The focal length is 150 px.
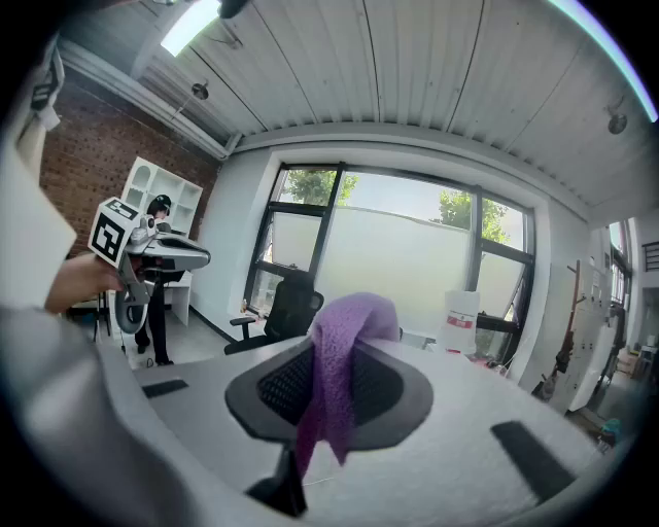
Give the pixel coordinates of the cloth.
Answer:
(339, 370)

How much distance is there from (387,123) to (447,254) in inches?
63.35

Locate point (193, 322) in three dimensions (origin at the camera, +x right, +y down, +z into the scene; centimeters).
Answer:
(-199.8, 93.4, 168.5)

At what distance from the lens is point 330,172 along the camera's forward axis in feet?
6.452

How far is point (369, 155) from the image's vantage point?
159.9 centimetres

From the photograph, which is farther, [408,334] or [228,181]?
[228,181]

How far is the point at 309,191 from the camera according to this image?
6.626ft

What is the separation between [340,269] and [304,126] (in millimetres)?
1874

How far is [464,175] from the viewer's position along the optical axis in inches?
52.40

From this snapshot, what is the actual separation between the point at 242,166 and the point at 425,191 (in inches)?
102.76

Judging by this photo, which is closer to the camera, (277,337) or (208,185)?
(277,337)

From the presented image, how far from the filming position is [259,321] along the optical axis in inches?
70.55

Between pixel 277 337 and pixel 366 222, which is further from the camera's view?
pixel 366 222

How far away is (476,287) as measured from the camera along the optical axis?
130.8 cm

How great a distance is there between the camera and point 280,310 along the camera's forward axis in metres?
1.381

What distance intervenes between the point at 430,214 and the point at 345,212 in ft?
3.363

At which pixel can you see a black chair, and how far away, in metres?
[288,306], 1.371 metres

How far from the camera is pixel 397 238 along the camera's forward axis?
5.484 feet

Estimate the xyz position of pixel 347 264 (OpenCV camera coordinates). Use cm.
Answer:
(17.4, 7.3, 178.9)
